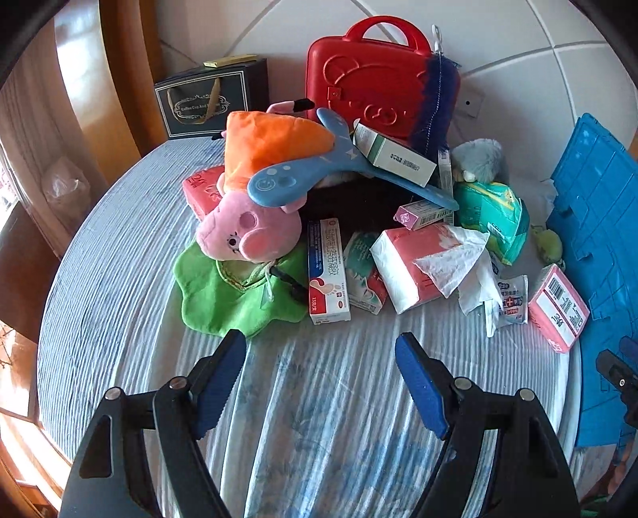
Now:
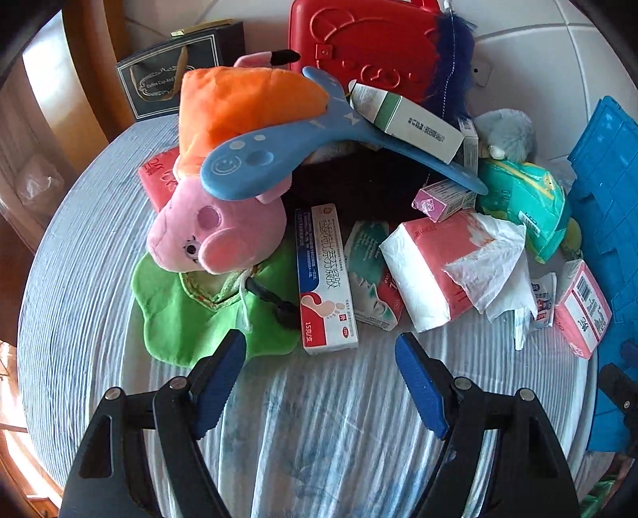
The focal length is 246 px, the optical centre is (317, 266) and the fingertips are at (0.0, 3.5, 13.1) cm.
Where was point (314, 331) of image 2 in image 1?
[317, 303]
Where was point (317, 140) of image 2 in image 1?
[325, 171]
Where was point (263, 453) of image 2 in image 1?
[270, 407]
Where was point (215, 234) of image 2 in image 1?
[252, 231]
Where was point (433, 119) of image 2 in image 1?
[410, 154]
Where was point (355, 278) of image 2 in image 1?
[351, 272]
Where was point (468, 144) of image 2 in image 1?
[444, 170]
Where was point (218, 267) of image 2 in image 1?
[253, 255]
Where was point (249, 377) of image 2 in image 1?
[265, 339]
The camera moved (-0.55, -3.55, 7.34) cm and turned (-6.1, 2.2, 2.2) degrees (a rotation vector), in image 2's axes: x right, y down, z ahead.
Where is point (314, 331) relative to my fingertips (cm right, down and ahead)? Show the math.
In image 1: (317, 303)
Lens distortion: small
Corrected for the turn = (317, 303) rotated by (6.1, -2.2, -2.2) degrees = (308, 277)
Shift in y = 277 − 331 = -54 px
Pixels from centre = 277 − 266 = 11 px
Depth = (focal length × move down − pixels from centre × move ahead) ÷ shift = (246 × (-3.55) − 11 × 7.34) ÷ (-54) = (-873.3 − 80.74) ÷ (-54) = -954.04 ÷ (-54) = 17.7 cm
Right of the camera = (x − centre x) × depth ÷ focal length = (314 − 317) × 17.7 ÷ 246 = -0.2 cm
Down from the camera = (y − centre y) × depth ÷ focal length = (331 − 266) × 17.7 ÷ 246 = 4.7 cm
From the fingertips = (right, down, depth) − fingertips = (-0.2, 4.7, 17.7) − (0.0, 3.5, 13.1) = (-0.2, 1.2, 4.6) cm
Between the fingers? no
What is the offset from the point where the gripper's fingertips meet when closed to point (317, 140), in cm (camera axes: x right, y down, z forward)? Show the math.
In image 1: (325, 171)
Lens distortion: small
Corrected for the turn = (325, 171) rotated by (6.1, -2.2, -2.2) degrees = (311, 139)
Shift in x = 311 − 317 = -6 px, too small to triangulate
Depth by eye ≈ 15.2 cm
Right of the camera ≈ 0.0 cm
Down from the camera ≈ -8.6 cm
From the fingertips = (right, down, depth) − fingertips = (0.0, -8.6, 15.2) − (0.0, 3.5, 13.1) = (0.0, -12.1, 2.1) cm
Between the fingers? no
